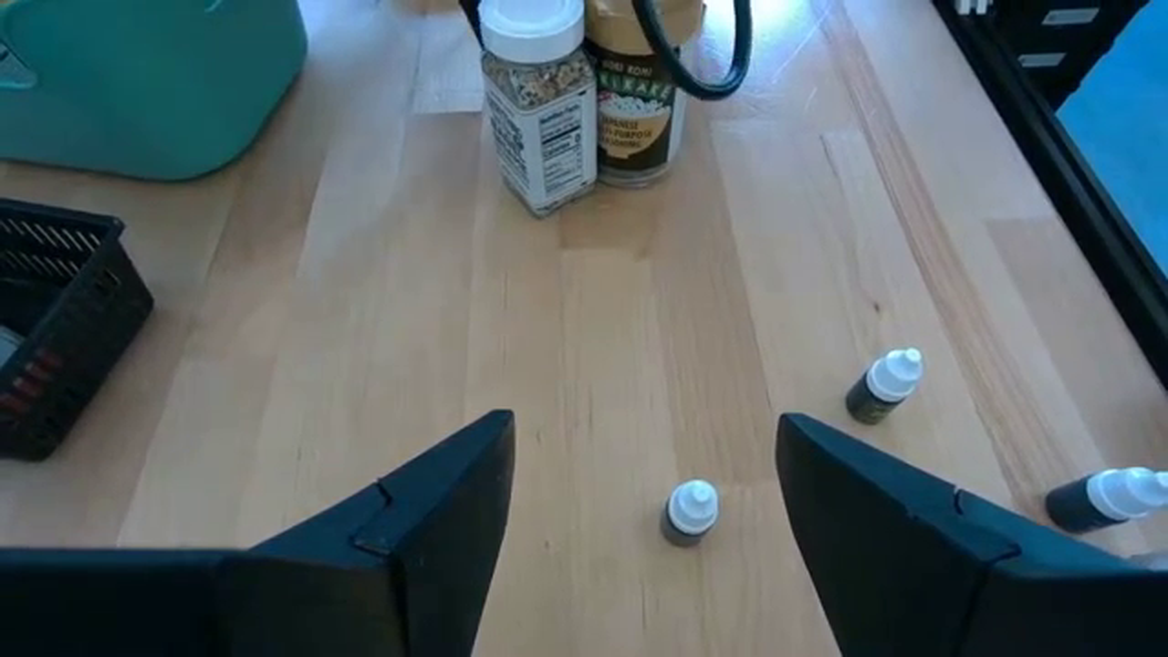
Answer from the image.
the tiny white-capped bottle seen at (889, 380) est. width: 1.9cm
